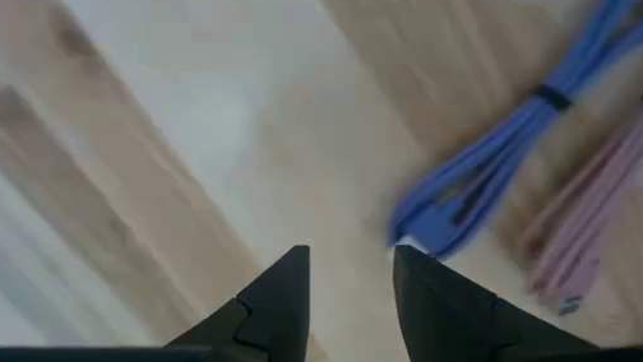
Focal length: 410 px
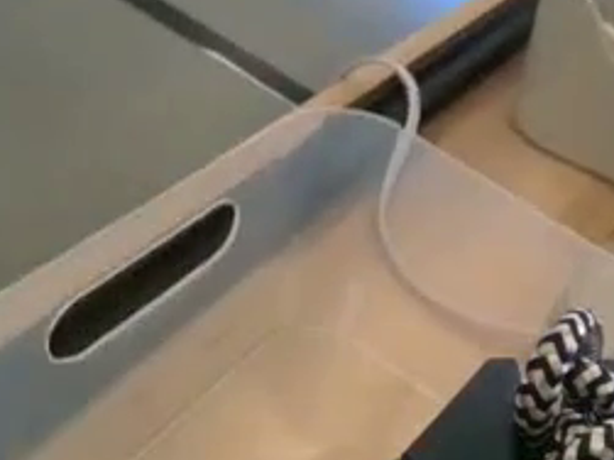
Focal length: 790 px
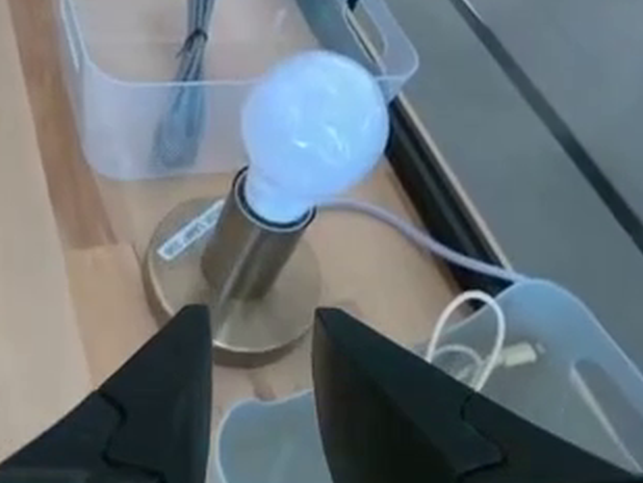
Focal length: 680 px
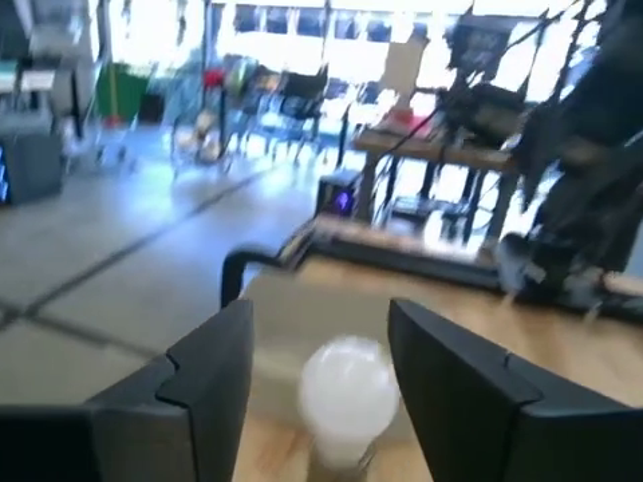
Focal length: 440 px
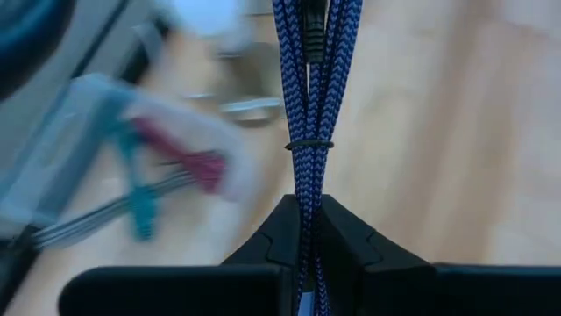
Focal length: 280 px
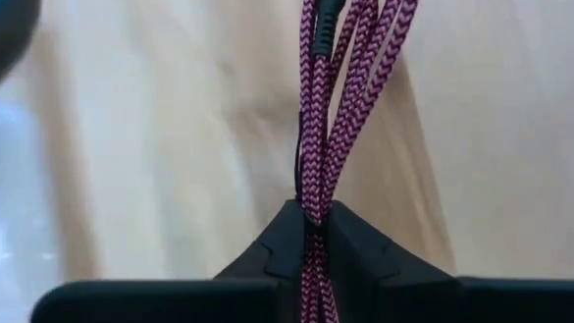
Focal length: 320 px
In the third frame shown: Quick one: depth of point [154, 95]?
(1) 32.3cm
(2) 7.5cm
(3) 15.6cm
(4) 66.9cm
1
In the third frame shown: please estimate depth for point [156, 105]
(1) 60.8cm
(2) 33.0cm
2
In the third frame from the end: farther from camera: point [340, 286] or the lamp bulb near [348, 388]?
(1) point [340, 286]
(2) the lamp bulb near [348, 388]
1
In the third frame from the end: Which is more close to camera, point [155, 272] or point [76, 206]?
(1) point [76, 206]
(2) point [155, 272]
2
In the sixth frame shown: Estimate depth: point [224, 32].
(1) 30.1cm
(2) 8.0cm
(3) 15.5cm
3
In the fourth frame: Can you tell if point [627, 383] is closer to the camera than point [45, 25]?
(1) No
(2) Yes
2
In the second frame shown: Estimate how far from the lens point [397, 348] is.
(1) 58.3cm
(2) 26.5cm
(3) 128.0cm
2
